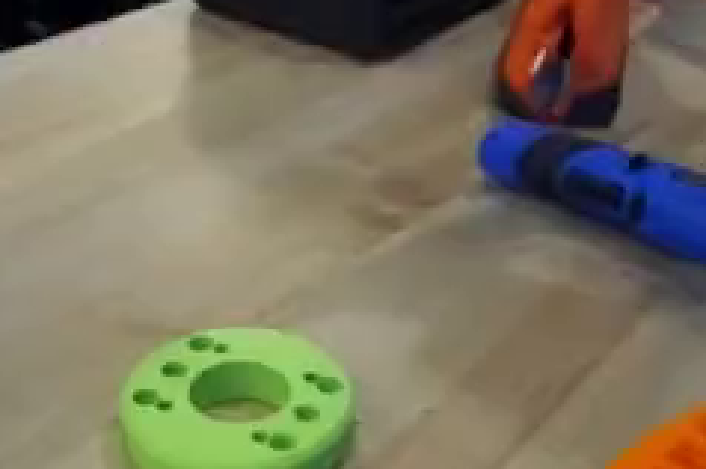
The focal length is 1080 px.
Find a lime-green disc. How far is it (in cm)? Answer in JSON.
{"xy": [238, 393], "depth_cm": 43.7}
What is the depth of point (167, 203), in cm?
56.5
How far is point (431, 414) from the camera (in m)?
0.450
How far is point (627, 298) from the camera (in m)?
0.541
